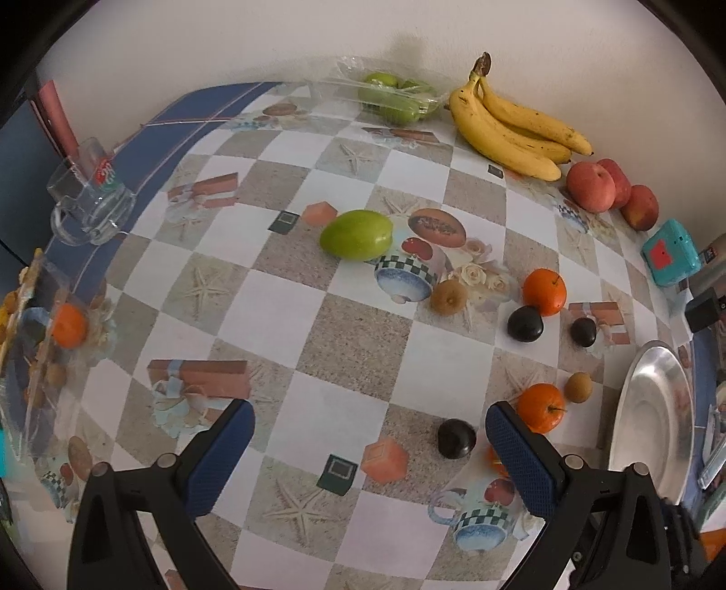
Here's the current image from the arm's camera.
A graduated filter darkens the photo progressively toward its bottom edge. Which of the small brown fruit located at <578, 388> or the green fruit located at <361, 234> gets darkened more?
the small brown fruit

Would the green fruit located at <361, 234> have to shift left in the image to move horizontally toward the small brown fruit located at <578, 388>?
no

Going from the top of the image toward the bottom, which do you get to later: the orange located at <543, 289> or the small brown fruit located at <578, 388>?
the small brown fruit

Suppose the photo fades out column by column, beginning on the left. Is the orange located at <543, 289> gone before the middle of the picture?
no

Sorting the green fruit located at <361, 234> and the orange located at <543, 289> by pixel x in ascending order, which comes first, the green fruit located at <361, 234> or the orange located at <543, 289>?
the green fruit

